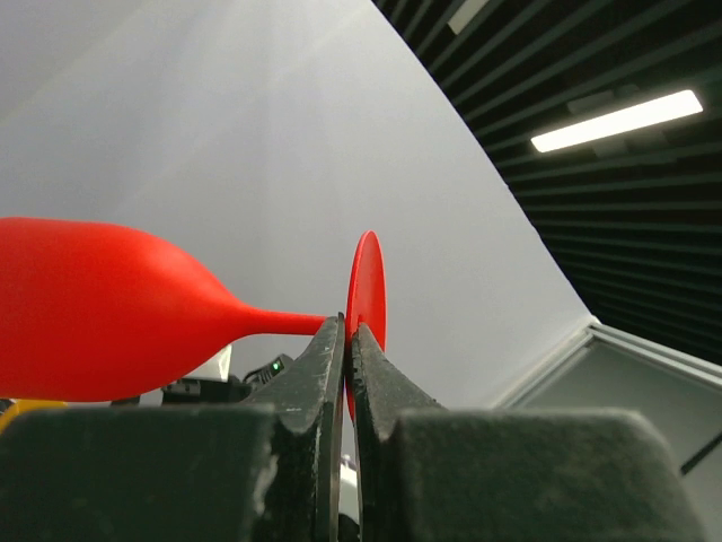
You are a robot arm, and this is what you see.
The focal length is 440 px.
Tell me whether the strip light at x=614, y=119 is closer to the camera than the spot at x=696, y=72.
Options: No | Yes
No

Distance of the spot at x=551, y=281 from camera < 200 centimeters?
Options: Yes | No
Yes

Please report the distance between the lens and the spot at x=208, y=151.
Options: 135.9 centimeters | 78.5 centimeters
78.5 centimeters

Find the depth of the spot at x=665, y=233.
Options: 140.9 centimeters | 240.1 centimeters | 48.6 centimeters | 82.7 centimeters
240.1 centimeters

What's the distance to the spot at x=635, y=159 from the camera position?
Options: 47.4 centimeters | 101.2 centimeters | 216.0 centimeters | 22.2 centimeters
216.0 centimeters

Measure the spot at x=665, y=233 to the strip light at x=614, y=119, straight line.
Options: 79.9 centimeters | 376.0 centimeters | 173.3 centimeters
79.9 centimeters

